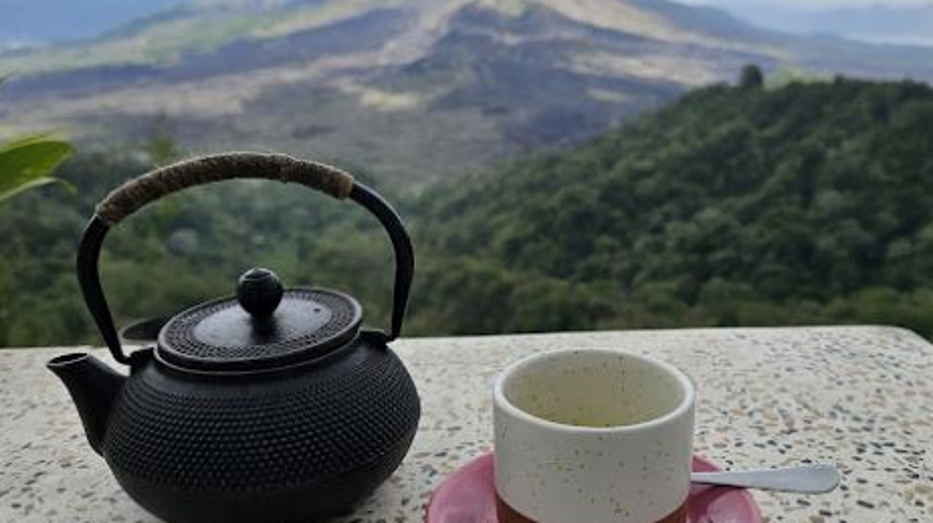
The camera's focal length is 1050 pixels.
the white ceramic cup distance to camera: 0.410 metres.
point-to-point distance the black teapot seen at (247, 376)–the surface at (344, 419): 0.046 metres.
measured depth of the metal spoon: 0.477 metres.
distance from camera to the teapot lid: 0.484 metres.
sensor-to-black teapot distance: 0.462 metres.
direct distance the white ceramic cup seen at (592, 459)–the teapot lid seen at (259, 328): 0.175 metres.
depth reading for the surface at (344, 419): 0.473 metres.
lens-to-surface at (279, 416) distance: 0.458 metres.
